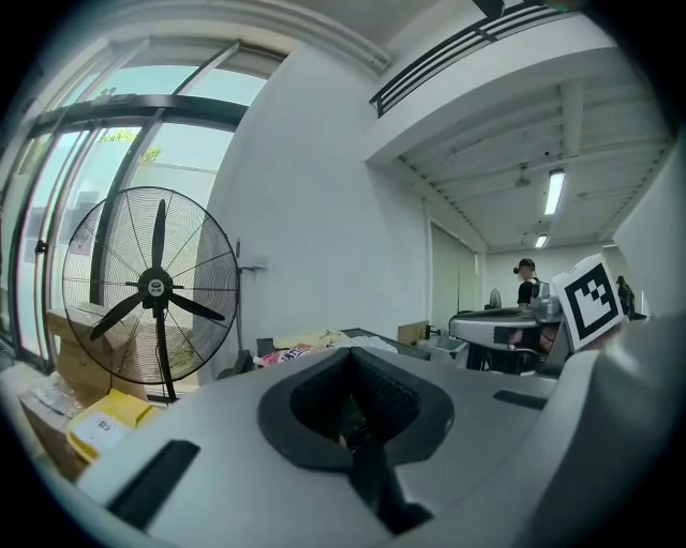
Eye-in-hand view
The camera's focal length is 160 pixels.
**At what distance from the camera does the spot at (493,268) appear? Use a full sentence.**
From where the picture was taken, the spot at (493,268) is about 4.057 m away.

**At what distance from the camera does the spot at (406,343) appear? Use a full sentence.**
From where the picture was taken, the spot at (406,343) is about 1.636 m away.

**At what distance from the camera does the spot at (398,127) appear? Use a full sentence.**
From where the picture was taken, the spot at (398,127) is about 1.097 m away.

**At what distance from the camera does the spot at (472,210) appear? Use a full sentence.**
From where the picture was taken, the spot at (472,210) is about 2.528 m away.

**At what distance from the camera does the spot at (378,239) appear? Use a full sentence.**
From where the picture was taken, the spot at (378,239) is about 1.486 m away.

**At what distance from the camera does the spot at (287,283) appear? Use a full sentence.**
From where the picture was taken, the spot at (287,283) is about 0.995 m away.

